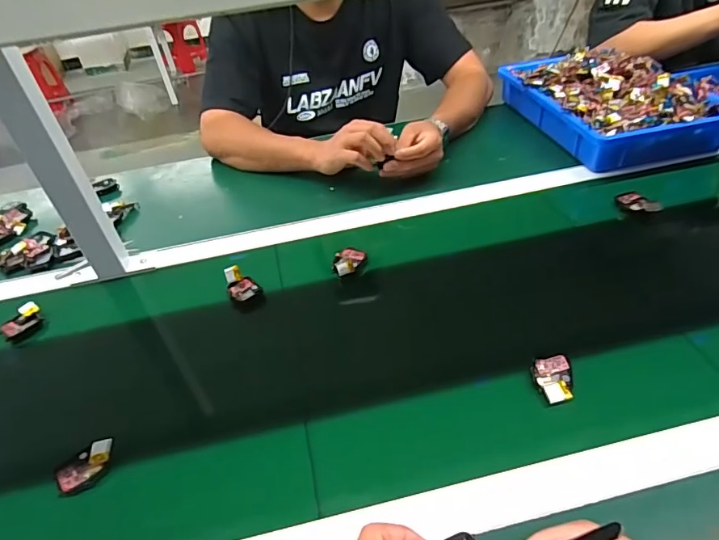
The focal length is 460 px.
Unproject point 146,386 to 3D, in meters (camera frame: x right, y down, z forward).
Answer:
(-0.342, 0.188, 0.715)

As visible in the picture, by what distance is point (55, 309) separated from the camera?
23.52 inches

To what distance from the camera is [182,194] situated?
2.737 ft

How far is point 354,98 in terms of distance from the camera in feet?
3.28

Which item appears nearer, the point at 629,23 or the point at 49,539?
the point at 49,539

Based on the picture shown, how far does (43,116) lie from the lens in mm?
510

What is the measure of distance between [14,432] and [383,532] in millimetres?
552

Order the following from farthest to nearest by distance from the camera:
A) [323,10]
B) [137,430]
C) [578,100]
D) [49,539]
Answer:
[323,10] > [578,100] > [137,430] > [49,539]

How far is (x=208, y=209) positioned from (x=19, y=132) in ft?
1.20

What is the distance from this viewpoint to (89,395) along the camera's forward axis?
2.140 feet

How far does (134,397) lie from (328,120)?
67.2cm

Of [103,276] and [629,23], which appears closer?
[103,276]

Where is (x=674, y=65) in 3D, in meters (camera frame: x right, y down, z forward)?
(0.760, -0.488, 1.175)

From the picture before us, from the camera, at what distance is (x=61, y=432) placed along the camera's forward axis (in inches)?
24.56

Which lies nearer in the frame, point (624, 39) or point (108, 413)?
point (108, 413)

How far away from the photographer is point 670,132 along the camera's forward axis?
2.319ft

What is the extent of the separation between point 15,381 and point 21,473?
0.427 ft

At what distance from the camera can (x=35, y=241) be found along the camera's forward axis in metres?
0.69

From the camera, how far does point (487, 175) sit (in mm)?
779

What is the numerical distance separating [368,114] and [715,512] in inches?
35.55

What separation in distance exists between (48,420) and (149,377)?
0.475 ft

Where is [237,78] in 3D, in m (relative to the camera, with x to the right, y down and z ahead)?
(-0.224, -0.347, 0.870)

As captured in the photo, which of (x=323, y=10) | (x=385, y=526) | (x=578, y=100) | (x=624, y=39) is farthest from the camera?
(x=624, y=39)
